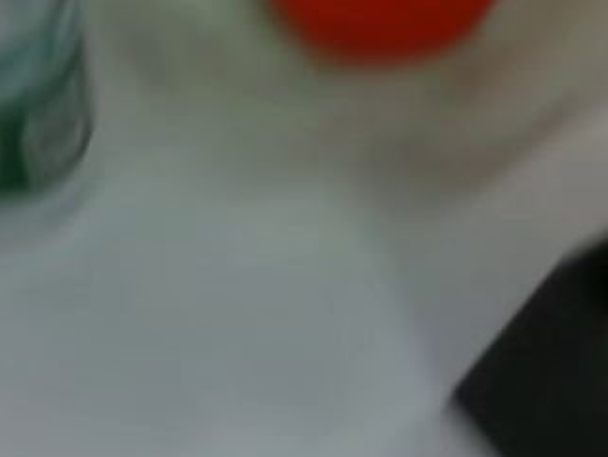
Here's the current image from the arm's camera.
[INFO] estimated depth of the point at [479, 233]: 344 millimeters
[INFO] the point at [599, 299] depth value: 246 millimeters
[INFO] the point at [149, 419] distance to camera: 311 millimeters
